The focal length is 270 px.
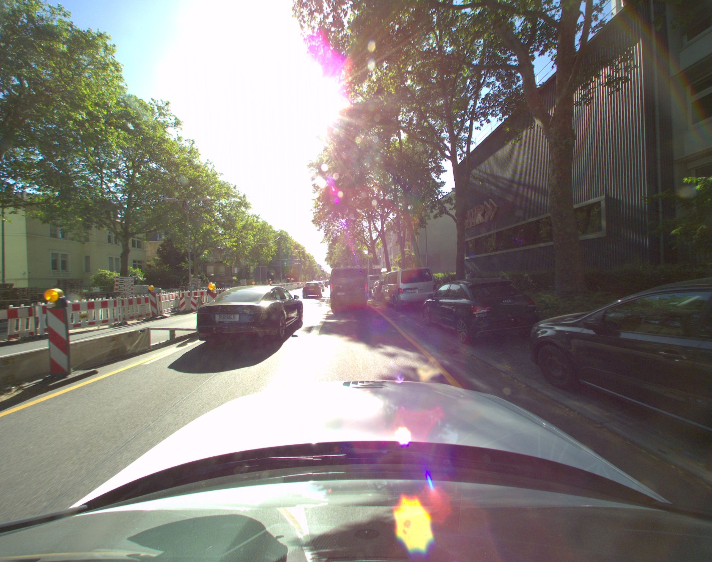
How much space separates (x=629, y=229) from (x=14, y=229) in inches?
1887

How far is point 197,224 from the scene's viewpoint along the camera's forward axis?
25.7 meters

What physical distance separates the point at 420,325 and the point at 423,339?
6.35ft

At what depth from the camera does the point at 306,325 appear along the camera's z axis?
9.39 m

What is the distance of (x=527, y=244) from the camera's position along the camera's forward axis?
59.0 feet

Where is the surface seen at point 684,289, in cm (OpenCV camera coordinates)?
(279, 9, 230)

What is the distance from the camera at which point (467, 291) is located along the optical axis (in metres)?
6.11

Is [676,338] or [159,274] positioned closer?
[676,338]

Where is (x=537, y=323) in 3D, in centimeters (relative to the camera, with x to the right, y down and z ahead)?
(262, 65, 395)

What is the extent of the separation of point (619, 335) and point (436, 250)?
4486 centimetres

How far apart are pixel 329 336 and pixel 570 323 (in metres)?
5.39

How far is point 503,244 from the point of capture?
2039 cm

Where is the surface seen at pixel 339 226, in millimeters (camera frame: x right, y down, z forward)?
(-2693, -6408, 32702)

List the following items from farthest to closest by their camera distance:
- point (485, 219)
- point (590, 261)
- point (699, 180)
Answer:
point (485, 219) → point (590, 261) → point (699, 180)

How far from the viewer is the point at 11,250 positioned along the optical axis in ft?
85.6

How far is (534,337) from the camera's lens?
385 centimetres

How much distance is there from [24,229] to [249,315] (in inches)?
1460

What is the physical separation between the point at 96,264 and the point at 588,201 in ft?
155

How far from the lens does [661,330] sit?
2453 mm

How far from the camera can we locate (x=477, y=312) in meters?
5.70

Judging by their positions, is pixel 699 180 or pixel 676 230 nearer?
pixel 676 230

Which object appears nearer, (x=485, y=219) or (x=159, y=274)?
(x=485, y=219)

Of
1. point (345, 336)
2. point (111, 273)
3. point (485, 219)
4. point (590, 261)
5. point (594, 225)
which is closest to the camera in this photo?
point (345, 336)
